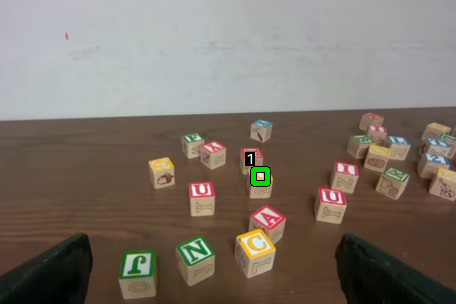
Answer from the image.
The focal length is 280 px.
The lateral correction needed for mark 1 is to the right.
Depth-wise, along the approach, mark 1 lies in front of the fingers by twenty-four centimetres.
